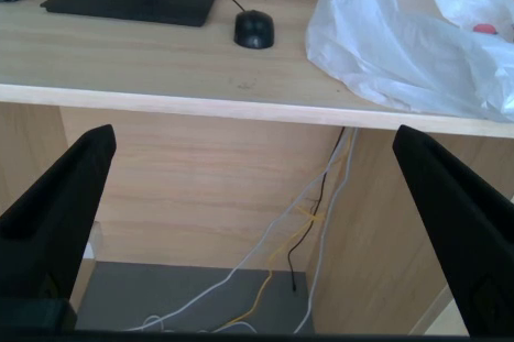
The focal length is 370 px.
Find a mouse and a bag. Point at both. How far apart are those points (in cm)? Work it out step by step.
Mouse: at (254, 30), depth ≈ 44.4 cm
Bag: at (418, 59), depth ≈ 32.3 cm
Difference in the image plane ≈ 15.4 cm
Depth difference = 44.4 − 32.3 = 12.1 cm
Distance = √(difference in the image plane² + depth difference²) = √(15.4² + 12.1²) = 19.6 cm
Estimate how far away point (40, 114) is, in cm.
80.2
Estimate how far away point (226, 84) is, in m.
0.363
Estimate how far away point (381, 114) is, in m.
0.340
